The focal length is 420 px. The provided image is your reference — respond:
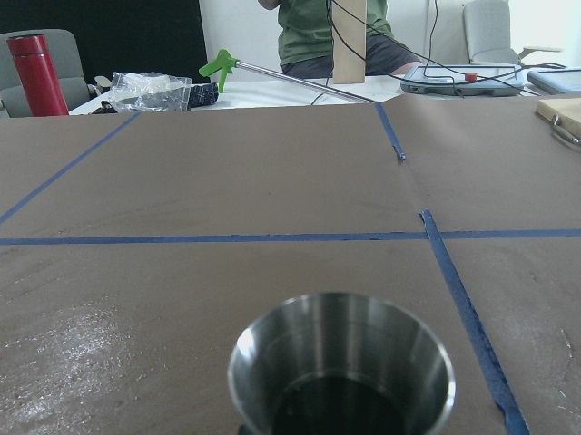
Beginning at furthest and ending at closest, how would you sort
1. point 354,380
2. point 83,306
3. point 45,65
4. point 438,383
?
point 45,65 → point 83,306 → point 354,380 → point 438,383

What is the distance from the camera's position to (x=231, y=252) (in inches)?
13.26

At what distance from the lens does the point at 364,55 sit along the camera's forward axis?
1201 mm

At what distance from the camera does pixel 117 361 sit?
0.806 feet

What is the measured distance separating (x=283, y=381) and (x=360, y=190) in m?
0.257

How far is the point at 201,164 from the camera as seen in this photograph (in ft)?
1.649

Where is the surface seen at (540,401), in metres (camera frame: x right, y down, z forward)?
(0.123, 0.090, 0.207)

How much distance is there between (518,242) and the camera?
32.5 centimetres

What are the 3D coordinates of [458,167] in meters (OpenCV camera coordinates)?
(0.179, -0.056, 0.450)

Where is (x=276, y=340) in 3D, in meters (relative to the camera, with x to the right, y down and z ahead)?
(-0.007, 0.055, 0.193)

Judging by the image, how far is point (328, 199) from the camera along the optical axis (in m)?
0.405

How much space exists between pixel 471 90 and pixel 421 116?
0.540 metres

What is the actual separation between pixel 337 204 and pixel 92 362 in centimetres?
23.9

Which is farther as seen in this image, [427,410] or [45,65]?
[45,65]

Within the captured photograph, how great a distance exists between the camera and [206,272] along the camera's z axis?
0.316 m

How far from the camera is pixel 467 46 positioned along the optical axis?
212.4 cm

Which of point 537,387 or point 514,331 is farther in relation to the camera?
point 514,331

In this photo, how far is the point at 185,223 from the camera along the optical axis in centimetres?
38.2

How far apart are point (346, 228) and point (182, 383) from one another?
18.5cm

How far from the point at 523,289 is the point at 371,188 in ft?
0.584

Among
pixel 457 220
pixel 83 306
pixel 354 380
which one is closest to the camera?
pixel 354 380

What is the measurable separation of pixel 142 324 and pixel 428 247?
0.704 feet

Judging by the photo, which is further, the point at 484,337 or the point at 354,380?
the point at 484,337
